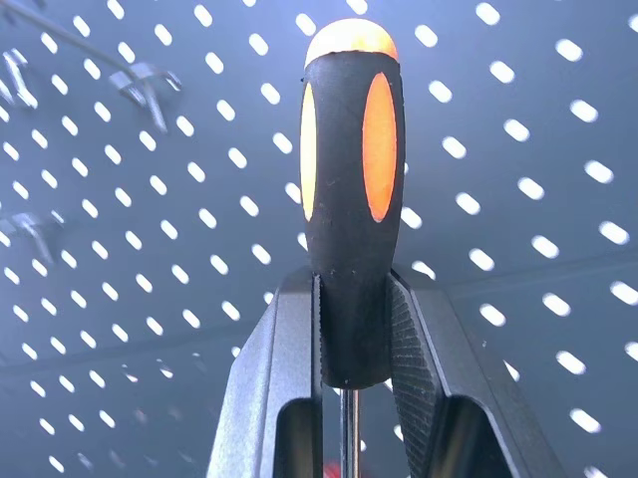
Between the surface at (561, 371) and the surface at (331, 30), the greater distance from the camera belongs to the surface at (561, 371).
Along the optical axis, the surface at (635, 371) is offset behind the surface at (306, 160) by 7.4 cm.
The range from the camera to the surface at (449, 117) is 16.9 cm.
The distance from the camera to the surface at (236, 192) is 18.9 cm.
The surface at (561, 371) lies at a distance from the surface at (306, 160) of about 15.3 cm.
